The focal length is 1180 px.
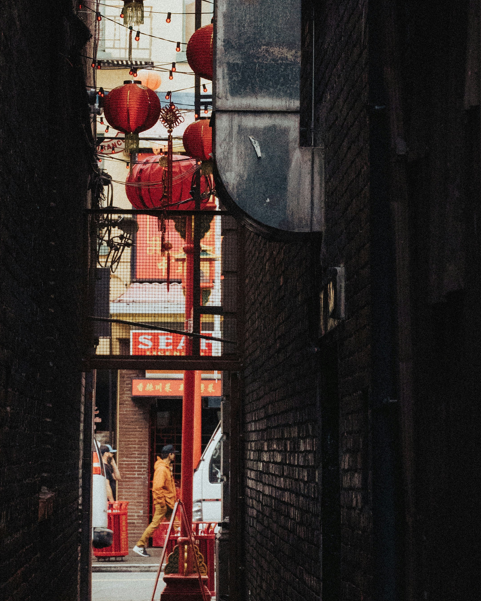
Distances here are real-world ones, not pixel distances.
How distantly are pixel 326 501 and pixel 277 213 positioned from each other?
172 centimetres

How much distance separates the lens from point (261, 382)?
36.6ft

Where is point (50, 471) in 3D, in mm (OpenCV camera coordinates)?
(-1376, 1236, 8533)

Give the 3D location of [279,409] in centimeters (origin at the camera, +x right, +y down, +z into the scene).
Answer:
(31, 87, 949)

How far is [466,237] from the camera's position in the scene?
13.3ft

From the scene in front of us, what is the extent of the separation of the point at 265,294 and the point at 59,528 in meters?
2.83

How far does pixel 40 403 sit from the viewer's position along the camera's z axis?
7.61 metres

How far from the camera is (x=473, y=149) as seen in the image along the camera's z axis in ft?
13.1

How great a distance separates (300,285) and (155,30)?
1975cm

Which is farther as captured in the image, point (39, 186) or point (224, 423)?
point (224, 423)

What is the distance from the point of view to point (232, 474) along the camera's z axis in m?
13.4

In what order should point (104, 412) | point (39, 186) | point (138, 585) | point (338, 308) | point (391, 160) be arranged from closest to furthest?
point (391, 160), point (338, 308), point (39, 186), point (138, 585), point (104, 412)

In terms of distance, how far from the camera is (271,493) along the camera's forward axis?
9.97m

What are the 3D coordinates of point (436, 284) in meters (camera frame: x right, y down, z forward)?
(0.72, -0.06, 4.35)

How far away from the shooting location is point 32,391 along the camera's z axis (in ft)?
23.2

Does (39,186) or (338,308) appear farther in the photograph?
(39,186)

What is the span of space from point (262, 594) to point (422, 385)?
21.1ft

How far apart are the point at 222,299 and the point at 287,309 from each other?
4830mm

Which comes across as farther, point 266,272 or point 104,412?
point 104,412

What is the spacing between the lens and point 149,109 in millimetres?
11249

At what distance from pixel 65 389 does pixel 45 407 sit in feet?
8.34

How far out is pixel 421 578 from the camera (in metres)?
4.67

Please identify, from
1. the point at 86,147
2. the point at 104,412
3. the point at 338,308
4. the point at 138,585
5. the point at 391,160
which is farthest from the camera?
the point at 104,412
